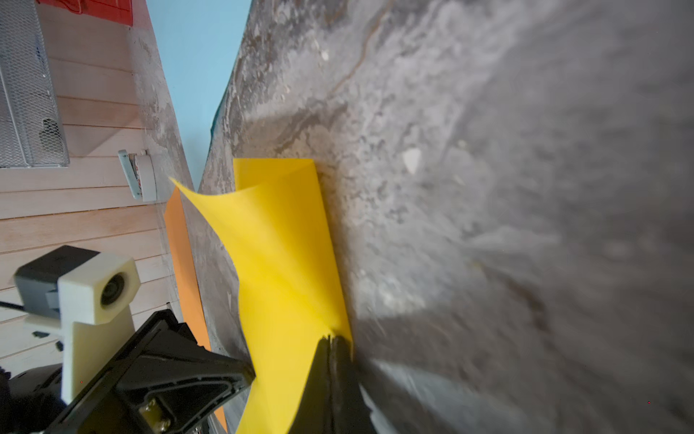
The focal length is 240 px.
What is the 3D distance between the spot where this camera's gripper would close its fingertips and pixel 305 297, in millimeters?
23

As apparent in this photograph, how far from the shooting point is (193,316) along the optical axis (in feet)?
1.251

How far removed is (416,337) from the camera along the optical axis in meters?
0.070

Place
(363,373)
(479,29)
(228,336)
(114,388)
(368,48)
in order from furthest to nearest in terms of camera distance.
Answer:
(228,336), (114,388), (363,373), (368,48), (479,29)

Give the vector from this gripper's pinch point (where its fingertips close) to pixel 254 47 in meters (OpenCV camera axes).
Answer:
(-0.038, -0.124, 0.020)

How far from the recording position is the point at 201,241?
10.10 inches

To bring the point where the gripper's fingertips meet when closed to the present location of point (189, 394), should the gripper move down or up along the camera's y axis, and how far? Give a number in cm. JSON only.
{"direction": "down", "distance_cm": 7.2}

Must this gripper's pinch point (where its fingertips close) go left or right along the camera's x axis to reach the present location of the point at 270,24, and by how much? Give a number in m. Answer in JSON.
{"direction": "left", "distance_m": 0.027}

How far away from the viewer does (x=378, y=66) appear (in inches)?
2.61

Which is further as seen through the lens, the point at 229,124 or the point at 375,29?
the point at 229,124

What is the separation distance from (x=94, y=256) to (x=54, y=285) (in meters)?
0.026

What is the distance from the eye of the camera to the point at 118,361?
161 mm

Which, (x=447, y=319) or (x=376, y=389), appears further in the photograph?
(x=376, y=389)

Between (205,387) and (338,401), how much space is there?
0.161 m

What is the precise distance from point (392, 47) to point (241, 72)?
9.7cm

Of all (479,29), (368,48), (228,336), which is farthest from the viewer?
(228,336)

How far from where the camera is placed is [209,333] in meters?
0.299

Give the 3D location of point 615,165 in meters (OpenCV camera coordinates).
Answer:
(0.044, -0.007, 0.037)

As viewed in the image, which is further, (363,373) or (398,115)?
(363,373)

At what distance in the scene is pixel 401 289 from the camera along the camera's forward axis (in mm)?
71

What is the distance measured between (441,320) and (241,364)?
0.529 ft

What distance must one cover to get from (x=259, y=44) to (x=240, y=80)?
0.026 metres

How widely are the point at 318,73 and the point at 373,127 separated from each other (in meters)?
0.031

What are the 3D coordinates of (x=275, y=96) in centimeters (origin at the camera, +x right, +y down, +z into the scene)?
(-2.5, -4.8, 10.7)

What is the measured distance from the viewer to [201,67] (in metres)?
0.176

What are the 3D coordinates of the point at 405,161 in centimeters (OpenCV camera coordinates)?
(1.9, -1.3, 6.4)

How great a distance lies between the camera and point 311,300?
3.95 inches
